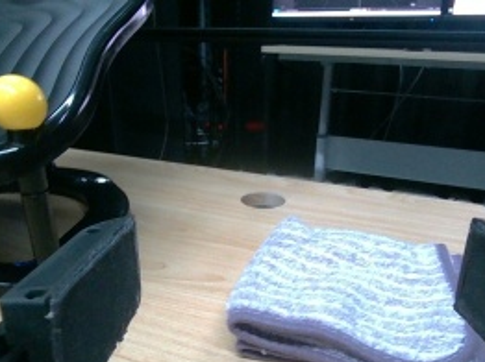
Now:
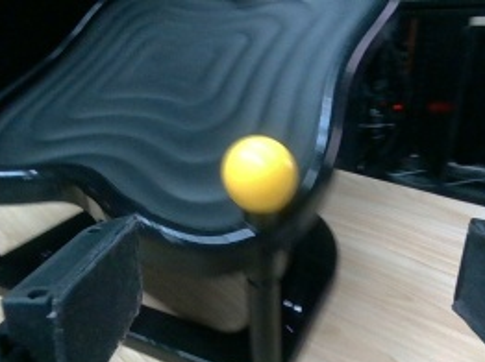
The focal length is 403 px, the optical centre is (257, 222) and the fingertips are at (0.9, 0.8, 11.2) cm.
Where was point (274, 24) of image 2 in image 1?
[47, 17]
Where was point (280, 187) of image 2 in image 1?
[31, 109]
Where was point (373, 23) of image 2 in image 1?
[131, 17]
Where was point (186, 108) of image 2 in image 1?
out of view
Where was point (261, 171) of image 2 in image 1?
[14, 96]
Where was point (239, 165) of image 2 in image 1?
out of view
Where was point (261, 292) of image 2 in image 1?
[36, 202]
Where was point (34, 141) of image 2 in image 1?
out of view
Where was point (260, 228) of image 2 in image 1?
[22, 144]
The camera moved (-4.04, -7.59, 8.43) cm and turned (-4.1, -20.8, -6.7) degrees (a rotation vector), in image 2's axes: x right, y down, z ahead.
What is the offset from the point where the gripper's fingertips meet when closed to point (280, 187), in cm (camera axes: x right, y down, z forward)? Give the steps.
Match in image 1: (31, 109)
Lens distortion: small
With the camera's turn undone = (31, 109) rotated by (4.1, 20.8, 6.7) degrees = (208, 77)
Parallax in y = 77 - 187 = -110 px
Pixels from centre = 77 - 222 = -145 px
Depth = (focal length * move down - pixels from centre * move ahead) / parallax = (403 * (-7.59) - (-145) * 8.43) / (-110) = (-3058.77 - (-1222.35)) / (-110) = -1836.42 / (-110) = 16.7 cm
Right of the camera = (x - centre x) * depth / focal length = (280 - 257) * 16.7 / 403 = 1.0 cm
Down from the camera = (y - centre y) * depth / focal length = (187 - 222) * 16.7 / 403 = -1.5 cm
Offset = (right, down, depth) - fingertips = (1.0, -1.5, 16.7) - (0.9, 0.8, 11.2) = (0.1, -2.3, 5.5) cm
Between the fingers? no
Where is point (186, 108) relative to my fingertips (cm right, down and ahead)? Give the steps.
Match in image 1: out of view, so can't triangulate
Depth by eye ~ 26.2 cm
Right of the camera = (x - centre x) * depth / focal length = (186 - 257) * 26.2 / 403 = -4.6 cm
Down from the camera = (y - centre y) * depth / focal length = (108 - 222) * 26.2 / 403 = -7.4 cm
Offset = (right, down, depth) - fingertips = (-4.6, -7.4, 26.2) - (0.9, 0.8, 11.2) = (-5.5, -8.2, 15.0) cm
Between the fingers? no
